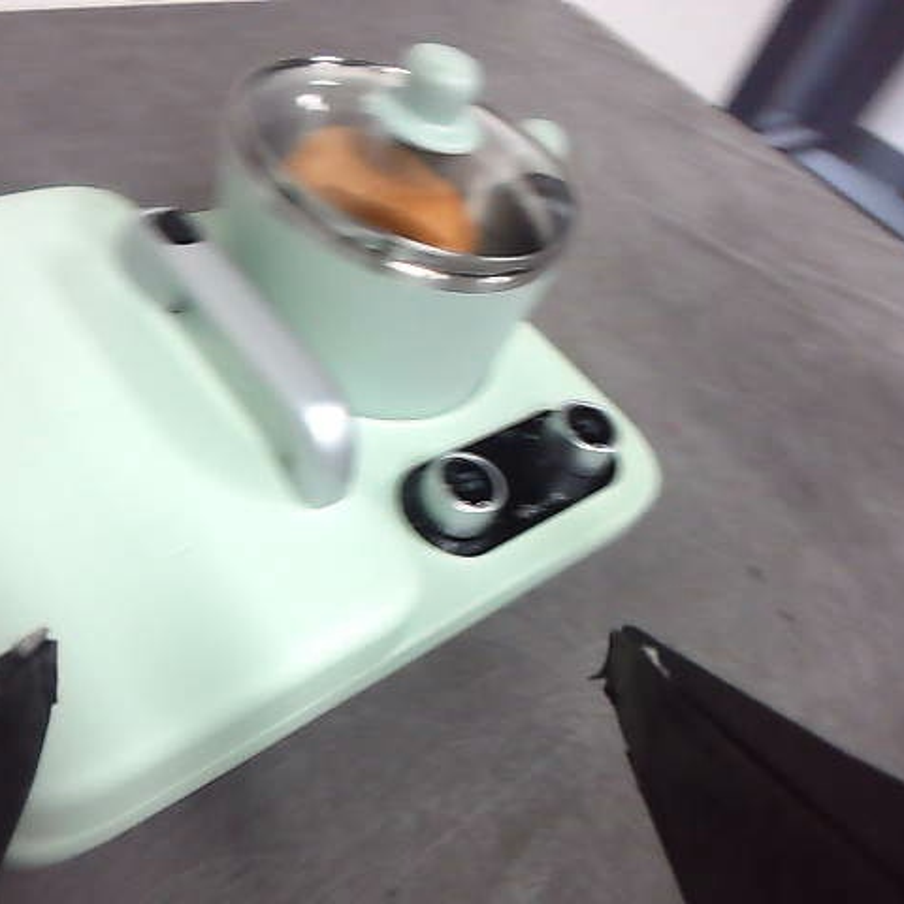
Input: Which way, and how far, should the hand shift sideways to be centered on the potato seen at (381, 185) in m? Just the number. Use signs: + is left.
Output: -0.02
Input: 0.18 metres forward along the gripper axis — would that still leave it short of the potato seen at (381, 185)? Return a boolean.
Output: true
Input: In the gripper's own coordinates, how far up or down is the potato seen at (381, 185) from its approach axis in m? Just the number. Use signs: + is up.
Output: 0.05
